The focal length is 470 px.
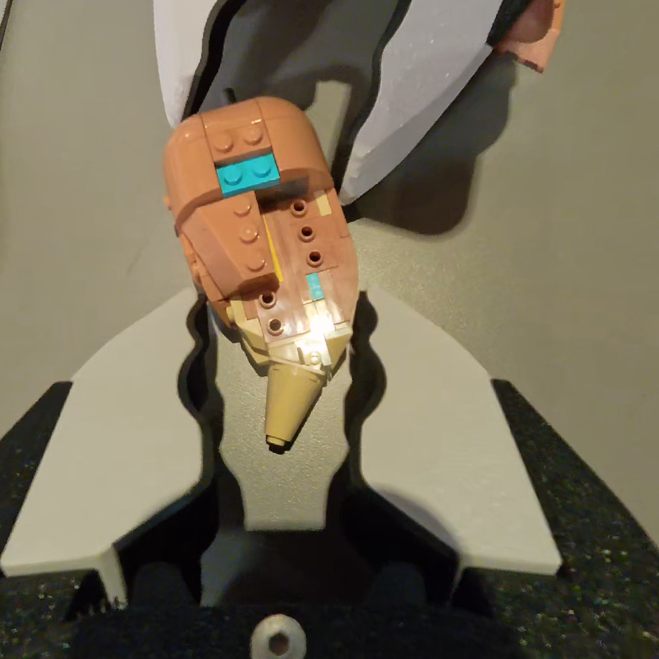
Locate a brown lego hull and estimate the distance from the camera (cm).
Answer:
[260,247], 12.4 cm

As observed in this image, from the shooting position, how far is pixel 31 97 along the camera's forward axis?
159 millimetres

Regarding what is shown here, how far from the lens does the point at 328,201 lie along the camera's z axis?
13.7 cm

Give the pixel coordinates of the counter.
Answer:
(629, 313)

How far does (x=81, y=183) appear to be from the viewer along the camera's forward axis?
15.3 centimetres

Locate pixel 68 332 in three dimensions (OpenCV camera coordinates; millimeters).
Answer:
(-84, 1, 141)

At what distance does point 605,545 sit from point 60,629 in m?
0.069

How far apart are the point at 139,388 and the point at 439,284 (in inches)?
3.96

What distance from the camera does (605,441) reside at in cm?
14.5

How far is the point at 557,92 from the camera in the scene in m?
0.172

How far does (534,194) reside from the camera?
0.534 ft

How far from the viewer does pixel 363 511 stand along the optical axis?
7.2cm

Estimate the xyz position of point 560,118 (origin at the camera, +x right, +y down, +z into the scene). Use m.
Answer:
(0.078, -0.073, 0.170)

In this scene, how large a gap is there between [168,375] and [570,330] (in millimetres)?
123

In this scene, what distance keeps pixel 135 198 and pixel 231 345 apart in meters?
0.062

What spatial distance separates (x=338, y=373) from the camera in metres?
0.145
